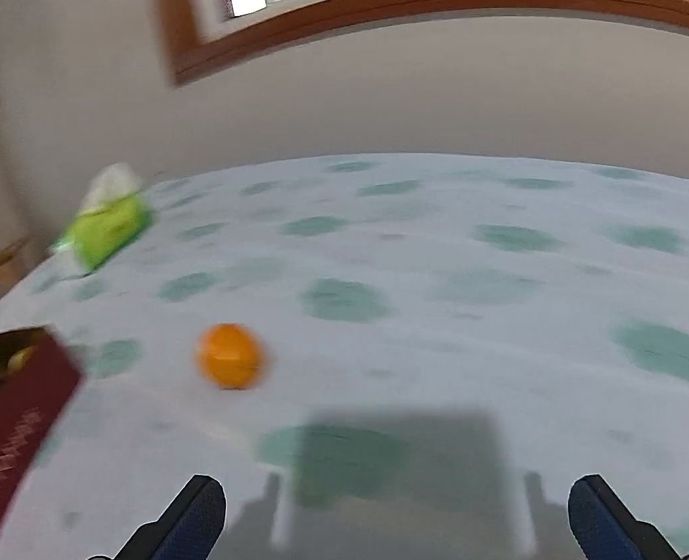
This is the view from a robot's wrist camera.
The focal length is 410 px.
| measured distance the spot at (333, 488) to the spot at (407, 293) (millimeters) | 141 |
| the spot at (472, 378) range from camera (millimeters) | 191 |
| the spot at (246, 460)–the spot at (246, 543) distance (millimeters) | 44 |
| the spot at (246, 460) observed depth (millimeters) | 179 |
